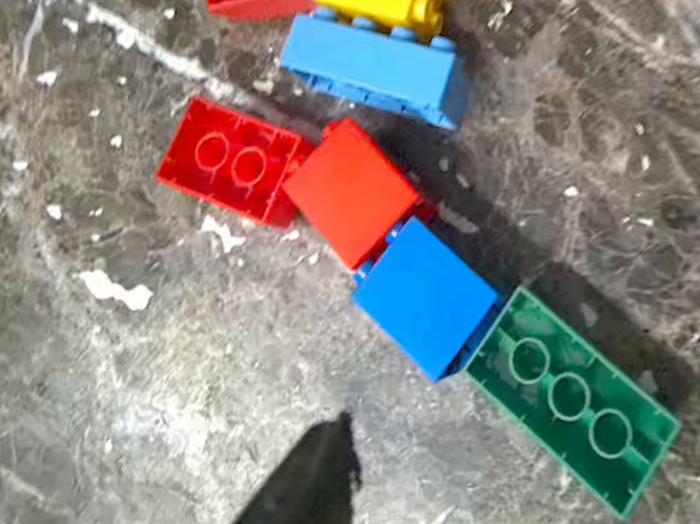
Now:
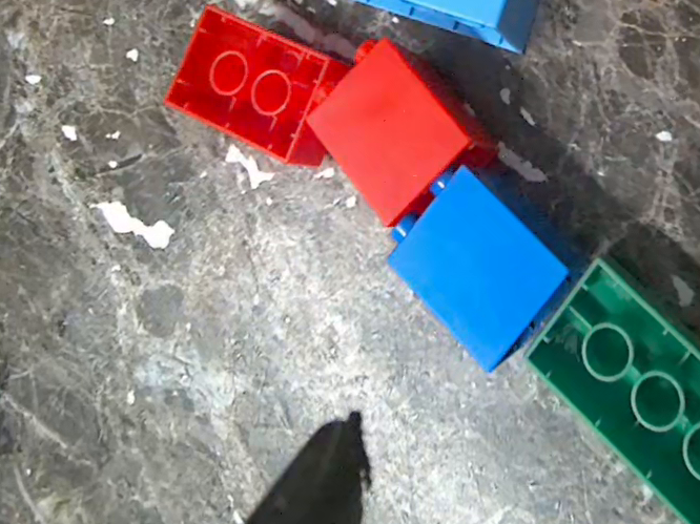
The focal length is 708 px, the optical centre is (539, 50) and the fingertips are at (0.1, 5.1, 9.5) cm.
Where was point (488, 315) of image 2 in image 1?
[433, 337]
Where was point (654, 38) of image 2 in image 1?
[561, 114]
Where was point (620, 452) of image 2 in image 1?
[543, 443]
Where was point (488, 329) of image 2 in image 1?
[433, 347]
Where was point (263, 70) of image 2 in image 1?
[242, 148]
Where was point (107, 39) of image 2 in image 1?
[93, 128]
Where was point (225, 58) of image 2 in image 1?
[209, 139]
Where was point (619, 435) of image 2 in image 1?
[541, 428]
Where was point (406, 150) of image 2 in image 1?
[365, 207]
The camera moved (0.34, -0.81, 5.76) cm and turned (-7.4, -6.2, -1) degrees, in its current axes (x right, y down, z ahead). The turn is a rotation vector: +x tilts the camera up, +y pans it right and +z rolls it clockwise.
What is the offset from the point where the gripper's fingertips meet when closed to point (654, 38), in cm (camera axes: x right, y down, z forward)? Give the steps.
Match in image 1: (561, 114)
Lens distortion: small
With the camera's turn undone = (561, 114) rotated by (7.4, 6.2, 1) degrees = (638, 24)
Shift in x = 638 − 654 = -16 px
Pixels from centre = 638 − 539 = 99 px
Depth = (focal length × move right − pixels from centre × move ahead) / shift = (708 × 0.34 − 99 × 5.76) / (-16) = (240.72 − 570.24) / (-16) = -329.52 / (-16) = 20.6 cm
Right of the camera = (x − centre x) × depth / focal length = (654 − 539) × 20.6 / 708 = 3.3 cm
Down from the camera = (y − centre y) × depth / focal length = (38 − 50) × 20.6 / 708 = -0.3 cm
From the fingertips = (right, down, depth) − fingertips = (3.3, -0.3, 20.6) − (0.1, 5.1, 9.5) = (3.2, -5.4, 11.1) cm
Would the fingertips close on that exact spot? no
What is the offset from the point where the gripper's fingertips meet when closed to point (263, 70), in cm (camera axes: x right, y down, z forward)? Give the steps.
Match in image 1: (242, 148)
Lens distortion: small
With the camera's turn undone = (242, 148) rotated by (7.4, 6.2, 1) degrees = (330, 50)
Shift in x = 330 − 263 = 67 px
Pixels from centre = 330 − 539 = -209 px
Depth = (focal length × move right − pixels from centre × move ahead) / shift = (708 × 0.34 − (-209) × 5.76) / 67 = (240.72 − (-1203.84)) / 67 = 1444.56 / 67 = 21.6 cm
Right of the camera = (x − centre x) × depth / focal length = (263 − 539) × 21.6 / 708 = -8.4 cm
Down from the camera = (y − centre y) × depth / focal length = (70 − 50) × 21.6 / 708 = 0.6 cm
From the fingertips = (right, down, depth) − fingertips = (-8.4, 0.6, 21.6) − (0.1, 5.1, 9.5) = (-8.5, -4.5, 12.1) cm
Would the fingertips close on that exact spot? no
